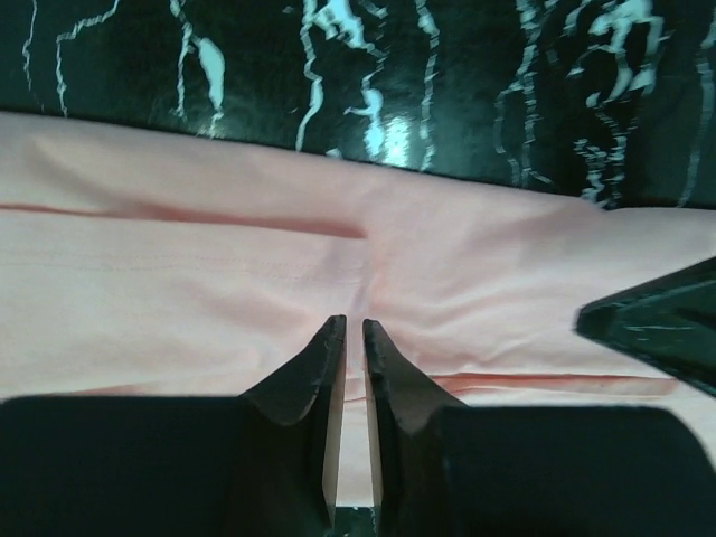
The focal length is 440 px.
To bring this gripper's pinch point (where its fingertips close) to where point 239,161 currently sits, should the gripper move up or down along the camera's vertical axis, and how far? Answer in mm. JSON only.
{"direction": "up", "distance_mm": 69}

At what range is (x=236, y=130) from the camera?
19.5 centimetres

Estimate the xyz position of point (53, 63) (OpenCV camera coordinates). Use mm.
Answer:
(-126, -86, 177)

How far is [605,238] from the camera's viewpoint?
0.231m

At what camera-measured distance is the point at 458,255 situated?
22.3cm

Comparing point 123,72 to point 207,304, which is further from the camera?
point 207,304

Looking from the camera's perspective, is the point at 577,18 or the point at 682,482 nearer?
the point at 682,482

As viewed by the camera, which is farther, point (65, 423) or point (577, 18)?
point (577, 18)

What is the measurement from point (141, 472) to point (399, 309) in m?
0.204

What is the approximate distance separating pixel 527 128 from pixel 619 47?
2.01 inches

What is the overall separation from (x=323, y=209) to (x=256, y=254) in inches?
1.49

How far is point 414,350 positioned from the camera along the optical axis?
0.801ft

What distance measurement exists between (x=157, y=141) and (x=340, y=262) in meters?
0.098

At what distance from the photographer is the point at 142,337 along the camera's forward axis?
21.8 centimetres

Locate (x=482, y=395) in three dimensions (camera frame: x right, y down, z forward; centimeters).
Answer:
(7.3, 7.3, 25.8)

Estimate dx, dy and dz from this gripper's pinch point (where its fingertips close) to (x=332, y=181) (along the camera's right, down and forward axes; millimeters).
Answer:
(-11, -61, 53)

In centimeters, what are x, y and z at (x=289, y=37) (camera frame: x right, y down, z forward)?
(-2.9, -9.8, 18.1)

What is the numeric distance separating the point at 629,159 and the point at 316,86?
15.8cm

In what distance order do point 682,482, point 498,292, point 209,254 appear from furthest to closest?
1. point 498,292
2. point 209,254
3. point 682,482

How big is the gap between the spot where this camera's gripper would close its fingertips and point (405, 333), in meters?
0.094

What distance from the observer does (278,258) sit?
0.206 metres

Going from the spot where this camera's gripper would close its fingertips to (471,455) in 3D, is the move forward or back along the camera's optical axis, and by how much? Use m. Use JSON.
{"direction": "back", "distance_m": 0.116}

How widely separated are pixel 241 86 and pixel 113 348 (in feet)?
0.469

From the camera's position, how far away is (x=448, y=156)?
20.8 cm

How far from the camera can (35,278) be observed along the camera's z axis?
0.195 meters

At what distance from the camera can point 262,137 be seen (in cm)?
19.7

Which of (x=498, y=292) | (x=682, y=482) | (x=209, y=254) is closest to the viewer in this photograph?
(x=682, y=482)
